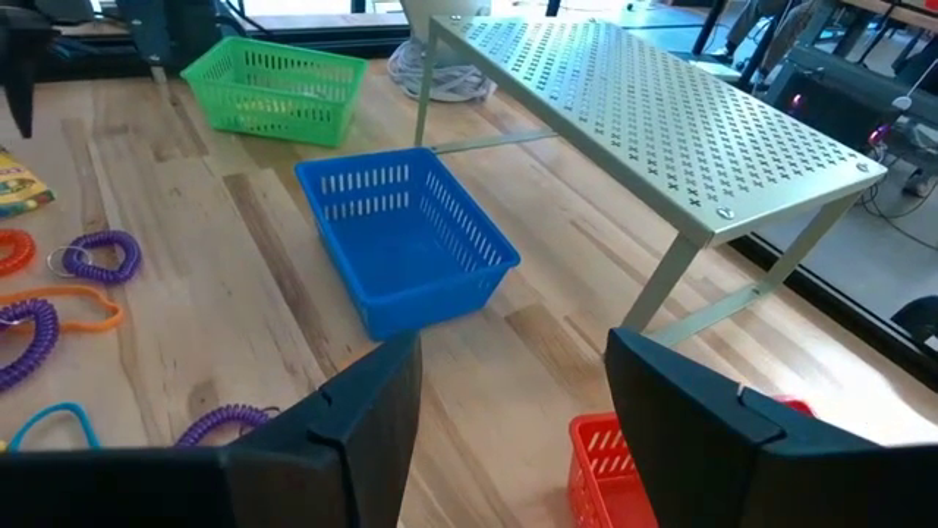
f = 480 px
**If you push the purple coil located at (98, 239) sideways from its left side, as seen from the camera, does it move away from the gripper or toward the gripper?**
toward the gripper

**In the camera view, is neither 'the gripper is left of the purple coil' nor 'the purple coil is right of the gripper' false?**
no

